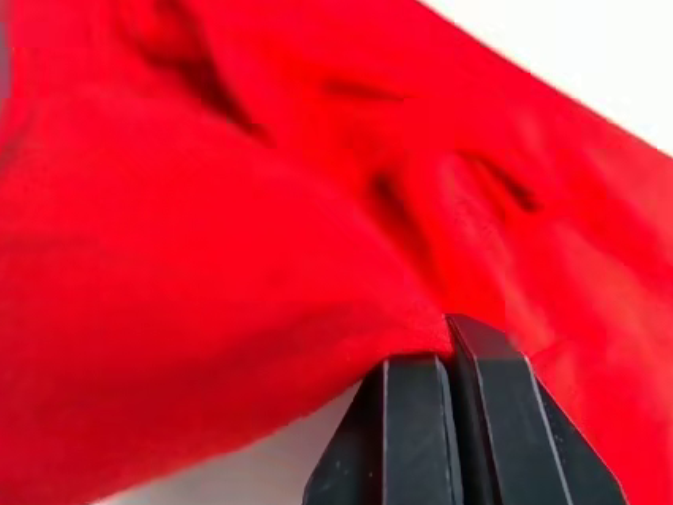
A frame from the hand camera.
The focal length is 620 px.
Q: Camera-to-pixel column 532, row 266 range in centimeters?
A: Pixel column 532, row 266 sits about 17.6 cm away.
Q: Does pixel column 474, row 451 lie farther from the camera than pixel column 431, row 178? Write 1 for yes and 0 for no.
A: 0
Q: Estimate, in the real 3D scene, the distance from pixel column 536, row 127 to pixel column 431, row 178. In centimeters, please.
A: It's about 5.8 cm.
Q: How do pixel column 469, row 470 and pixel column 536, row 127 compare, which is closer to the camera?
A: Going with pixel column 469, row 470.
